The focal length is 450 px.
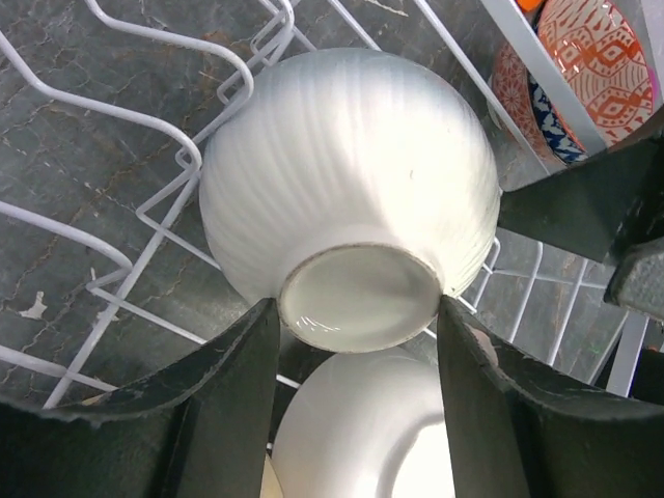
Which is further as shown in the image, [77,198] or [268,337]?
[77,198]

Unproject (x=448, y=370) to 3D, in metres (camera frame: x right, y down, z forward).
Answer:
(0.032, 0.033, 0.120)

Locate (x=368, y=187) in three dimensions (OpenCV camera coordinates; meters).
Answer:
(0.011, -0.018, 0.129)

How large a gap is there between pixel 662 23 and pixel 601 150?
44.6 centimetres

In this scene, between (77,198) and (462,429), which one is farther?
(77,198)

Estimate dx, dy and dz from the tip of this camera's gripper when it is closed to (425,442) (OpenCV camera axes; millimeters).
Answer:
(33, 66, 44)

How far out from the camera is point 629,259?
0.101 m

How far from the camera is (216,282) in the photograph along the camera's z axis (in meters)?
0.219

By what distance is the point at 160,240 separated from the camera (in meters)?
0.205

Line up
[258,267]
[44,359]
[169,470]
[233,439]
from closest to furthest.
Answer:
[169,470] < [233,439] < [258,267] < [44,359]

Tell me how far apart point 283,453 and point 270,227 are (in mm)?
113

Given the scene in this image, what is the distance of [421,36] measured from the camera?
11.27 inches

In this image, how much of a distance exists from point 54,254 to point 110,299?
27 millimetres

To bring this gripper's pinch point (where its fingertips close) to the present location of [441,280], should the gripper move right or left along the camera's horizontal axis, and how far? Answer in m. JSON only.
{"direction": "right", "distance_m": 0.026}

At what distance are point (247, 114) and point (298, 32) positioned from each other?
0.390 ft

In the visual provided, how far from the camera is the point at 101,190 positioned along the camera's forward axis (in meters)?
0.192

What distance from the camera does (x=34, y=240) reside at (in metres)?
0.180

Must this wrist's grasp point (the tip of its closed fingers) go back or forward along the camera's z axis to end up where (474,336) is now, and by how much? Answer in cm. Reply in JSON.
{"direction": "back", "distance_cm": 4.5}

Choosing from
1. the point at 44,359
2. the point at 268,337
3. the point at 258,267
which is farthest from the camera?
the point at 44,359

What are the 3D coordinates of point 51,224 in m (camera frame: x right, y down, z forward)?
(-0.097, -0.008, 0.161)

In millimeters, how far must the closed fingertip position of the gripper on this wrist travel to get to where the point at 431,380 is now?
91

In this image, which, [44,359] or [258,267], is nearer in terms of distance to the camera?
[258,267]

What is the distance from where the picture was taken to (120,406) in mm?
68

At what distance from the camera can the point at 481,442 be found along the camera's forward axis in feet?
0.290

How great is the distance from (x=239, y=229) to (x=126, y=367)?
0.099 m

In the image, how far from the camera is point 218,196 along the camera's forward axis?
0.481 feet

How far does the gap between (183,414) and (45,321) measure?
0.147 meters
